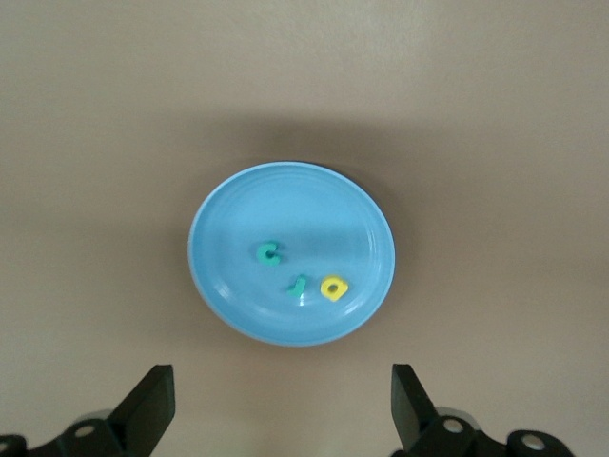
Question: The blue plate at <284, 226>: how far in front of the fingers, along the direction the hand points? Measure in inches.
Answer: 8.1 inches.

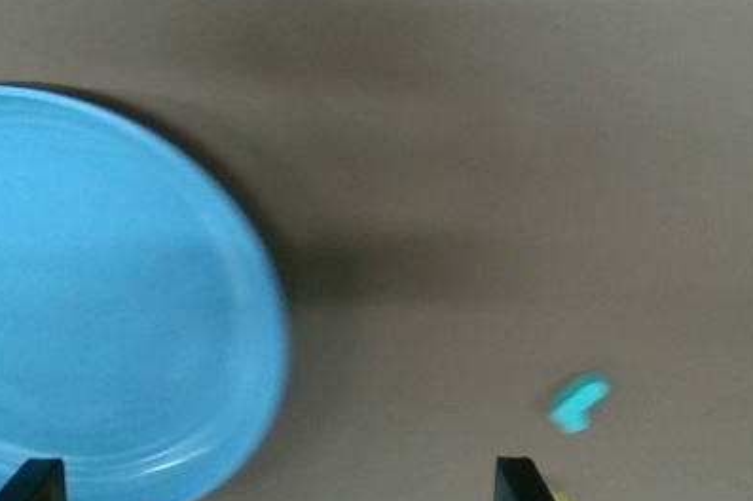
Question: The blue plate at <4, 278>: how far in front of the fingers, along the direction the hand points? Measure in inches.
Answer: 5.4 inches.

